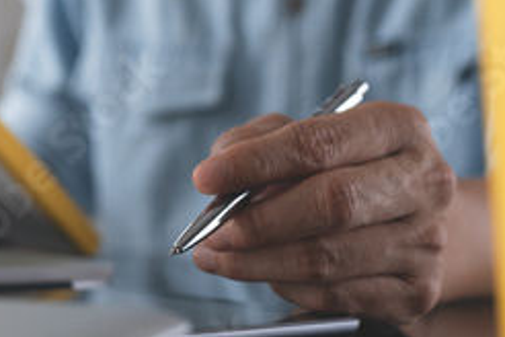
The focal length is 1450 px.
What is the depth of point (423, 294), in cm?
77.2
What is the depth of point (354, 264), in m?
0.748
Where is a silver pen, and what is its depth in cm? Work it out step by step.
Pixel: (249, 196)
Endpoints: (171, 253), (366, 83)
Apparent size = sqrt((366 - 171)^2 + (253 - 83)^2) = 259 px
True size ≈ 12.0 cm
Depth = focal length * true size / apparent size = 1450 * 12.0 / 259 = 67.2 cm
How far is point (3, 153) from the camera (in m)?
0.967
